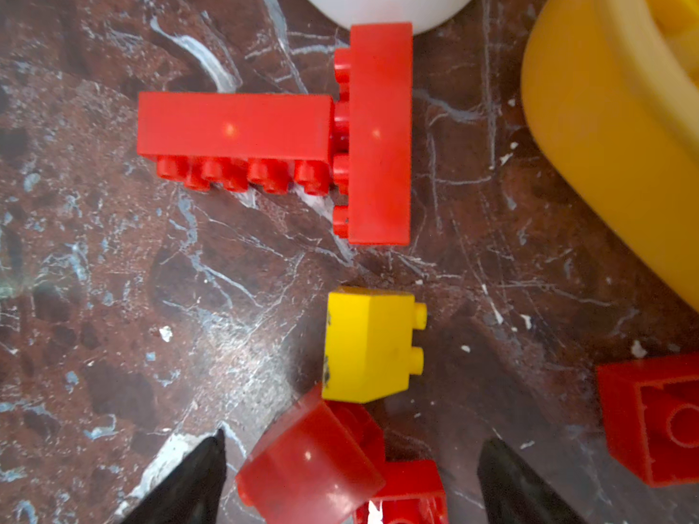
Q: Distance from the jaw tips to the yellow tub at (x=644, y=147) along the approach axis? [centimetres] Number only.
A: 1.7
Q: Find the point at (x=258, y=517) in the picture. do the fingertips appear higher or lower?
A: higher
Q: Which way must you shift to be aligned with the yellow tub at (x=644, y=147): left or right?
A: right
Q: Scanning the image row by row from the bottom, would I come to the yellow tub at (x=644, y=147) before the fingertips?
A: no
